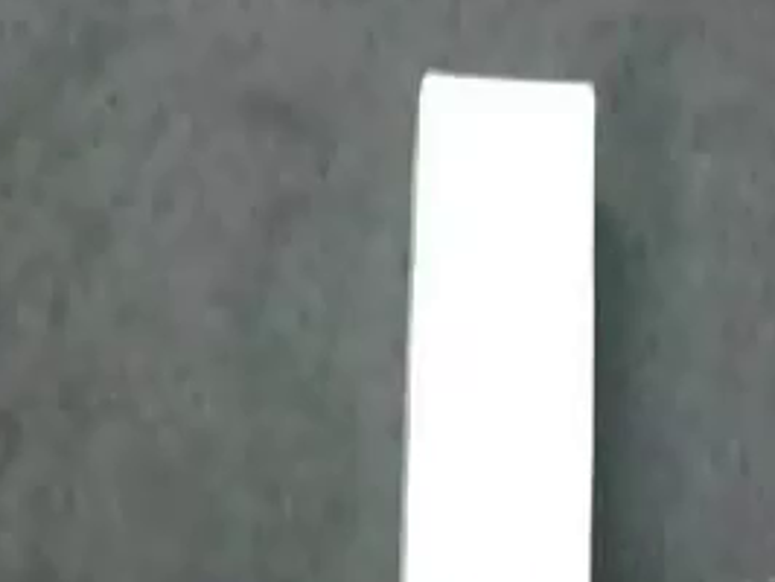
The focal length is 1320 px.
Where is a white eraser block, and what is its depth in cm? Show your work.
Pixel: (502, 298)
Endpoints: (408, 417), (591, 420)
Apparent size = √((591 − 408)² + (420 − 417)²) = 183 px
Physical size ≈ 1.7 cm
Depth = focal length × physical size / apparent size = 1320 × 1.7 / 183 = 12.3 cm
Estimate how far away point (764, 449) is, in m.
0.14
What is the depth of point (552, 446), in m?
0.12
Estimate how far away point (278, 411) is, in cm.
14.4
